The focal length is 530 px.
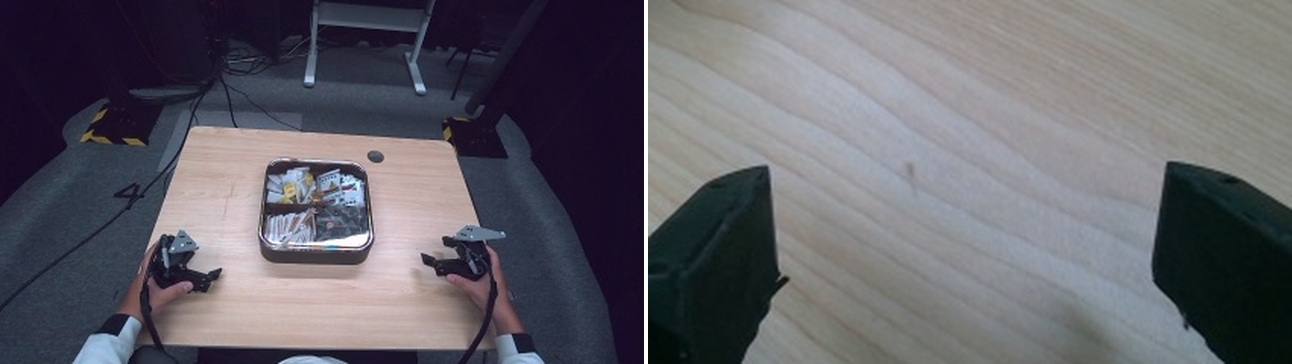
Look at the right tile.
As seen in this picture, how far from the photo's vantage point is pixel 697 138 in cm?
13.8

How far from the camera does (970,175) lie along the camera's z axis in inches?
5.49

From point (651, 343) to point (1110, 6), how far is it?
0.159 metres

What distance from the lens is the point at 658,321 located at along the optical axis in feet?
0.196

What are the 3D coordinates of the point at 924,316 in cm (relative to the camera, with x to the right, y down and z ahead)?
(-1.1, 3.1, 12.2)

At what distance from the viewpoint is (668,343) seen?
61 mm

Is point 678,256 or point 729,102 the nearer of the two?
point 678,256

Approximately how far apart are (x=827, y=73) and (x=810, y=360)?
0.081 m

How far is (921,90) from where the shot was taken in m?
0.151

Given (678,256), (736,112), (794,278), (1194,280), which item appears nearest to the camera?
(678,256)

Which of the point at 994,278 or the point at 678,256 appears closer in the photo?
the point at 678,256

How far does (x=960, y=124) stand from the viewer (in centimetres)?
14.6

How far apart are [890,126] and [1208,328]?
0.300 ft

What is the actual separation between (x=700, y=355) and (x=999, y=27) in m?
0.130

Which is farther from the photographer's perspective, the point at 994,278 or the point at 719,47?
the point at 719,47

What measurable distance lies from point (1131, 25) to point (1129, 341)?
9.7cm

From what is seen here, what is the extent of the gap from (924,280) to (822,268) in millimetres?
25

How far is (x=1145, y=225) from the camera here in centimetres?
13.7

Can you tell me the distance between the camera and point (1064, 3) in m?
0.171

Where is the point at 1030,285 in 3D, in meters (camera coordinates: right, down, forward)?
(0.014, 0.024, 0.127)

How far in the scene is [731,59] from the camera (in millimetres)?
152

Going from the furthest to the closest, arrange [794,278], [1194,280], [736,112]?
[736,112]
[794,278]
[1194,280]

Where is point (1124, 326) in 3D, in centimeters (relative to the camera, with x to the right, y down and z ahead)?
(3.5, 3.3, 12.5)
